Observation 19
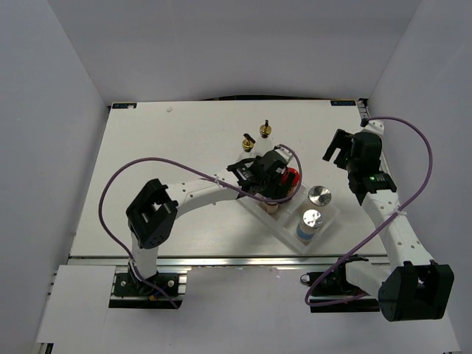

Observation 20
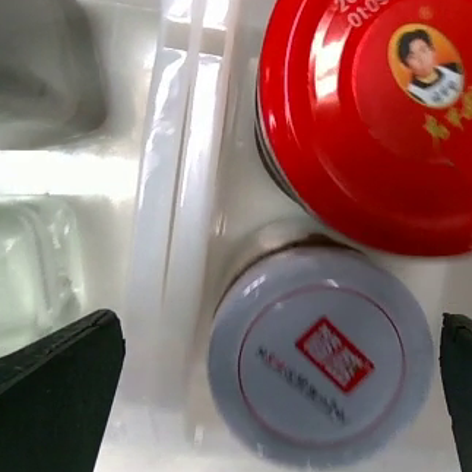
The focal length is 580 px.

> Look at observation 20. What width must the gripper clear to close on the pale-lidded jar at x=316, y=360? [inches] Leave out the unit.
2.3
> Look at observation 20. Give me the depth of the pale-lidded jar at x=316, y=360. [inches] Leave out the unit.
5.9
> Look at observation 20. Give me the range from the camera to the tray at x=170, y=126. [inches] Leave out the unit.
6.3
